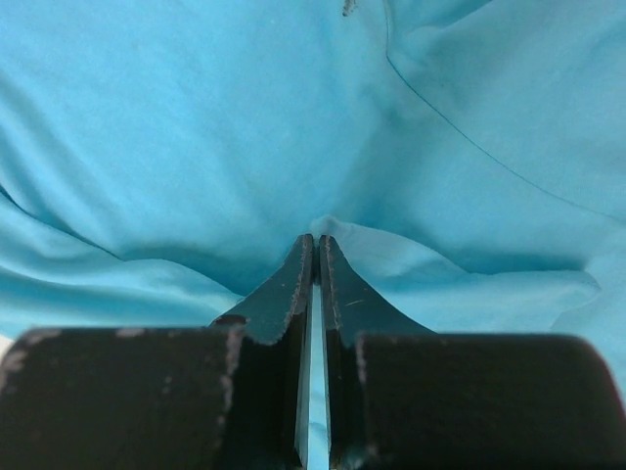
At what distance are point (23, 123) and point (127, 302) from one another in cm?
11.4

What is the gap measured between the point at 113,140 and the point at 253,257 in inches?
3.82

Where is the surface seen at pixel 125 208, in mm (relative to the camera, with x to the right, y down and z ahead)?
(-107, -16, 212)

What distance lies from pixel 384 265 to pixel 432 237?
0.029 meters

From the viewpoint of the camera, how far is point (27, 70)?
196mm

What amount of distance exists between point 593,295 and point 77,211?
28.1 centimetres

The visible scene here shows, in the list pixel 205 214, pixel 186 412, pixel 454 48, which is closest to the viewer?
pixel 186 412

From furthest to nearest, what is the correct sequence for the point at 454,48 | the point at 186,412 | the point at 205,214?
the point at 205,214, the point at 454,48, the point at 186,412

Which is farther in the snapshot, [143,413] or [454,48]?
[454,48]

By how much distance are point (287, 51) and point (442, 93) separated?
77 mm

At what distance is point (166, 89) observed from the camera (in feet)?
0.634

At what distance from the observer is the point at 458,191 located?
0.631 ft

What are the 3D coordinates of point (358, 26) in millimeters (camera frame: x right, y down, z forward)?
(19, -97, 175)

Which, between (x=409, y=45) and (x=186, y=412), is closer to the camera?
(x=186, y=412)

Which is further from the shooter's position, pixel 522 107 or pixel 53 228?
pixel 53 228

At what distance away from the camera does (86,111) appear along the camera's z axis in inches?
7.86

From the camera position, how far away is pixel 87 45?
0.626 feet

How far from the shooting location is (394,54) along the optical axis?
0.176m

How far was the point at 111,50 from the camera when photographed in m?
0.191

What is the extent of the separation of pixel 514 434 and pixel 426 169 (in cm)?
16.8

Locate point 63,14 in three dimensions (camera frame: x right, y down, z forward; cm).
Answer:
(-12.6, -11.1, 18.8)

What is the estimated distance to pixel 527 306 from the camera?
20.9cm

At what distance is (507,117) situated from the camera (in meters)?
0.177
